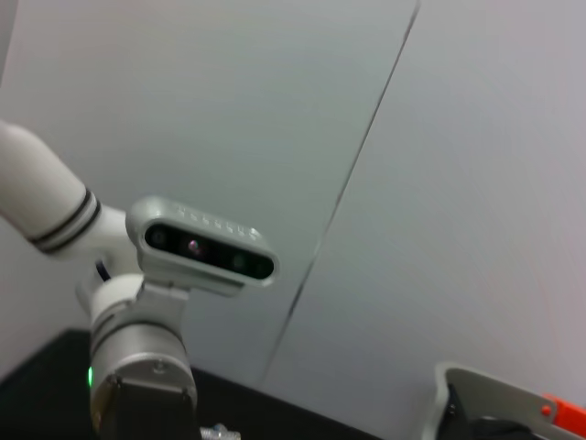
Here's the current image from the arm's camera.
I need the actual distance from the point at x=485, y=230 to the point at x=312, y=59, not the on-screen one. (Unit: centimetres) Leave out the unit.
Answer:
27.5
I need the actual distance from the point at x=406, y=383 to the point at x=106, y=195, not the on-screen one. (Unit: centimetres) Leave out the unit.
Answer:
43.0
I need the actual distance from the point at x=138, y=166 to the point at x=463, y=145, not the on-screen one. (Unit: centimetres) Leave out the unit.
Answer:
36.5
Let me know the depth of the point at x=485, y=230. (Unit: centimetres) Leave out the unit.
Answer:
63.9
